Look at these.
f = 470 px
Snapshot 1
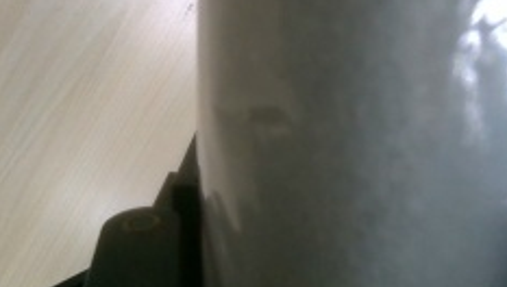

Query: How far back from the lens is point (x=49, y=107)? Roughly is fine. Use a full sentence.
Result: Measured from the camera, point (x=49, y=107) is 29cm away.
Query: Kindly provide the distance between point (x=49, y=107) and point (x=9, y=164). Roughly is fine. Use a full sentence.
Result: The direct distance between point (x=49, y=107) and point (x=9, y=164) works out to 4cm.
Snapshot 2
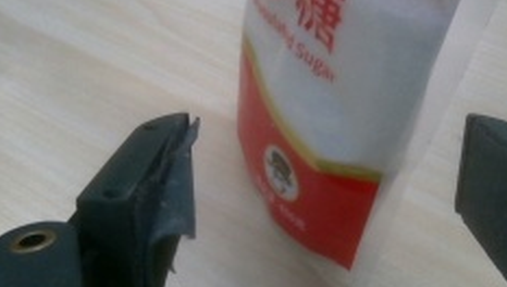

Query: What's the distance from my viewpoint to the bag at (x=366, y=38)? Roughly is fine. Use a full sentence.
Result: In this image, the depth of the bag at (x=366, y=38) is roughly 12cm.
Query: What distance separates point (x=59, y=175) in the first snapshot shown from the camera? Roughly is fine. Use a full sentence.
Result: Point (x=59, y=175) in the first snapshot shown appears at a camera distance of 35cm.
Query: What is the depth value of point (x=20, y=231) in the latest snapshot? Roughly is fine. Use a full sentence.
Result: The range from the camera to point (x=20, y=231) in the latest snapshot is 7cm.
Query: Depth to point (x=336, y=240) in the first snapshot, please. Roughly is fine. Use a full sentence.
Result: The distance between the lens and point (x=336, y=240) in the first snapshot is 7cm.
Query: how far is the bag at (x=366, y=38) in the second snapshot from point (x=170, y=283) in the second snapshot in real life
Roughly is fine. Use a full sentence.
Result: The straight-line distance between point (x=170, y=283) in the second snapshot and the bag at (x=366, y=38) in the second snapshot is 12cm.
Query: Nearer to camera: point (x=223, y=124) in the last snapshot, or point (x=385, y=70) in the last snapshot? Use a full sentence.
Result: Comparing point (x=223, y=124) in the last snapshot and point (x=385, y=70) in the last snapshot, the smaller distance from the camera belongs to point (x=385, y=70) in the last snapshot.
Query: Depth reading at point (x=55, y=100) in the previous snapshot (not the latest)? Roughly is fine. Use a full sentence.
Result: Seen from the camera, point (x=55, y=100) in the previous snapshot (not the latest) lies at a depth of 29cm.
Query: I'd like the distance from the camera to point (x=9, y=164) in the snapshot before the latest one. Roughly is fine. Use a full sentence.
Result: The range from the camera to point (x=9, y=164) in the snapshot before the latest one is 29cm.
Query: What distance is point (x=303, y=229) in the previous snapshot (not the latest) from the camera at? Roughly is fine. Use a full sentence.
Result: The z-distance from the camera to point (x=303, y=229) in the previous snapshot (not the latest) is 7cm.
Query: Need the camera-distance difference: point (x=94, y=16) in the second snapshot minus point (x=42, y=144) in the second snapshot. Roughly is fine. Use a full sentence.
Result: The difference in camera distance, point (x=94, y=16) in the second snapshot minus point (x=42, y=144) in the second snapshot, is 9cm.
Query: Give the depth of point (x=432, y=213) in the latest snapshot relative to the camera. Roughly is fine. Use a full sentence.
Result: Looking through the camera, point (x=432, y=213) in the latest snapshot is about 22cm away.
